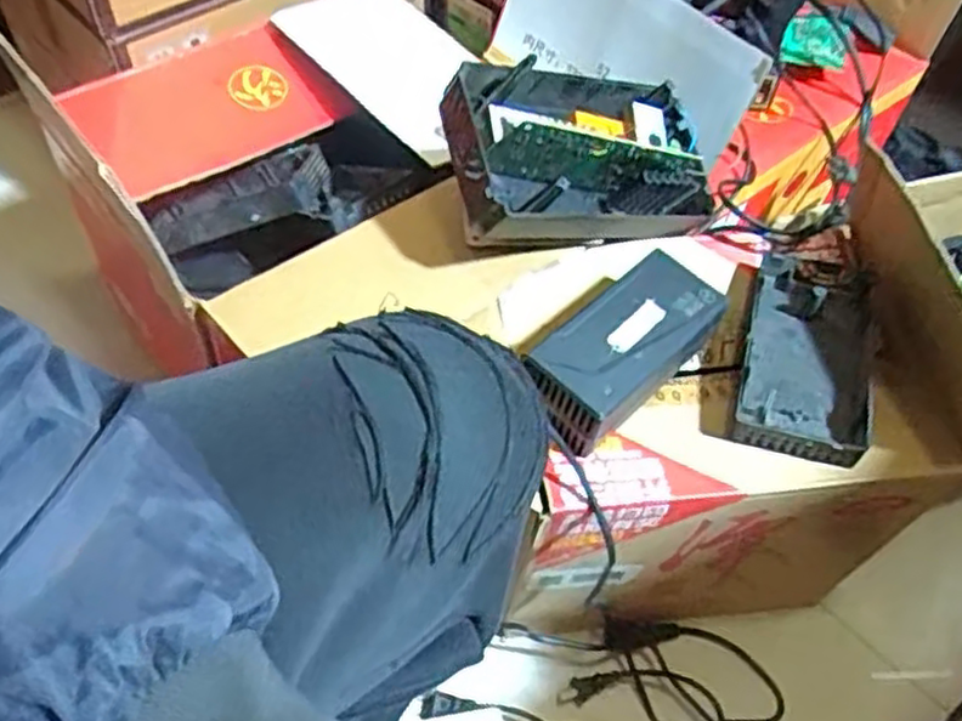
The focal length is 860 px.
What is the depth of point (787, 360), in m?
0.64
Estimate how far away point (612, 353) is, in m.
0.59
